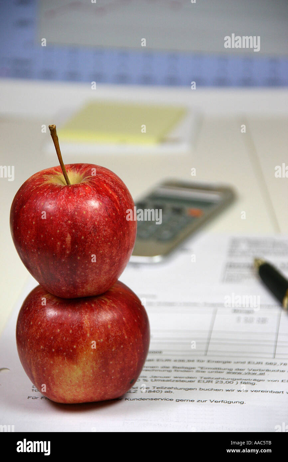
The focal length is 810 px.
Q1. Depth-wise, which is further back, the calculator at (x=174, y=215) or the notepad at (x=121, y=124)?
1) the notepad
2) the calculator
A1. 1)

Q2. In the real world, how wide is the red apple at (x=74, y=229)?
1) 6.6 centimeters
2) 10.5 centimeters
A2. 1)

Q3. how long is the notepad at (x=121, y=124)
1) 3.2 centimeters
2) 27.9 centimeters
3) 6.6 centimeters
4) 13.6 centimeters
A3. 4)

